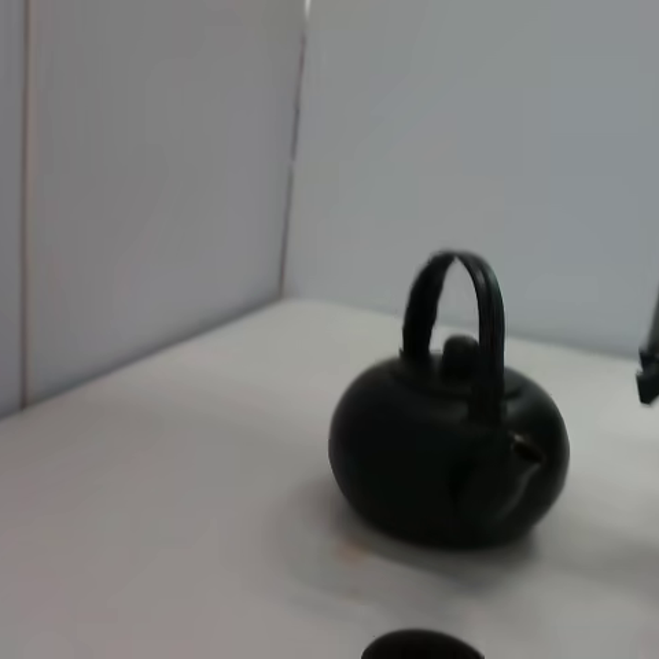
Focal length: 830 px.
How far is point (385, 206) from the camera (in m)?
0.901
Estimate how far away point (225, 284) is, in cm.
82.3
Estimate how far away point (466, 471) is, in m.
0.406
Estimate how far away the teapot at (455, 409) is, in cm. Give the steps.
True size ~ 11.6 cm
Opposite edges: (380, 363), (564, 477)
Size in the image = sqrt((564 - 380)**2 + (477 - 363)**2) = 216 px
Depth = focal length * true size / size in the image = 830 * 11.6 / 216 = 44.6 cm
